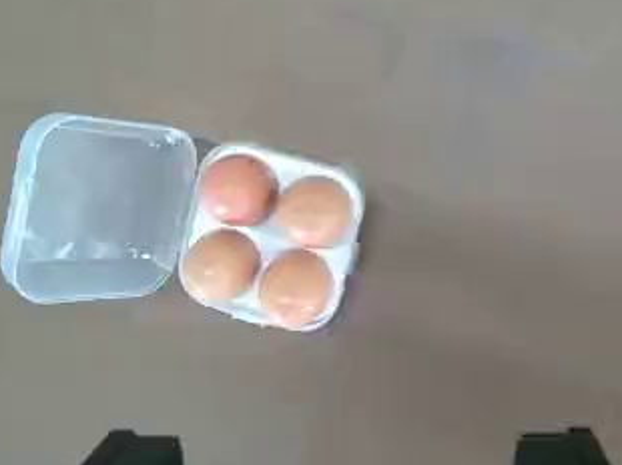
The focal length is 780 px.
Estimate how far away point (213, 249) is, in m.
0.454
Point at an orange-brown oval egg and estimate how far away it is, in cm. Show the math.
Position in the image: (314, 209)
Opposite edges: (291, 185), (343, 238)
Span in pixels = √((343 - 291)² + (238 - 185)²) = 74 px
Actual span ≈ 4.4 cm
Depth = focal length × actual span / span in pixels = 780 × 4.4 / 74 = 46.4 cm
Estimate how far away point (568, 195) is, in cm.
48.1
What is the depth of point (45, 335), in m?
0.521
